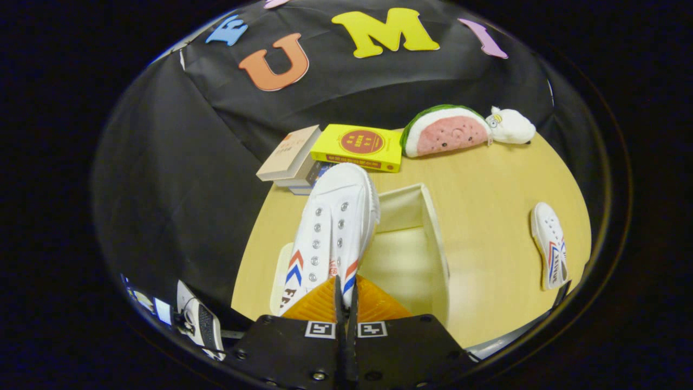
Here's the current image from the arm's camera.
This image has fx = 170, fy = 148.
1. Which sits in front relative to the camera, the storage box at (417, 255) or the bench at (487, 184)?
the storage box
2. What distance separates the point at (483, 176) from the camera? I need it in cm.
37.0 cm
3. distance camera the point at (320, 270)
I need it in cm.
14.0 cm
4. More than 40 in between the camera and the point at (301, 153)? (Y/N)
N
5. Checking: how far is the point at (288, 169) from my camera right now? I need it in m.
0.466 m
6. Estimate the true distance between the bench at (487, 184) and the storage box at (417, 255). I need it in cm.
28.5 cm
